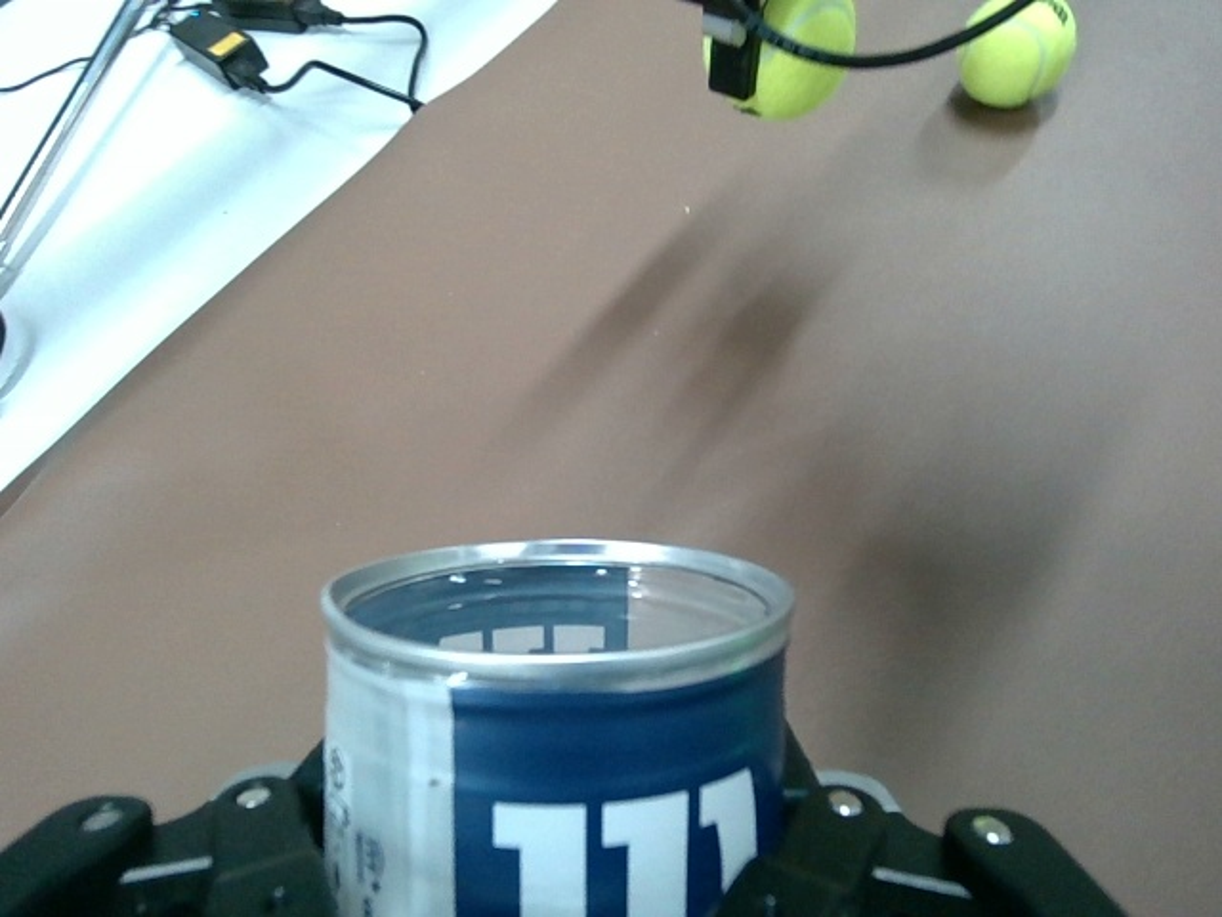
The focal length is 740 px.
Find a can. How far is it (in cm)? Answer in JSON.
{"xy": [558, 711], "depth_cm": 8.6}
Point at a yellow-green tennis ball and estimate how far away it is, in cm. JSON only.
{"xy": [1016, 62], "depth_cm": 46.8}
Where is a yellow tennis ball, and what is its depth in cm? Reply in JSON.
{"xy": [791, 85], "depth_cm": 30.5}
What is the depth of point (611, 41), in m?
0.619
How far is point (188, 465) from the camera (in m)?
0.474
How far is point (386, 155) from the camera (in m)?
0.595
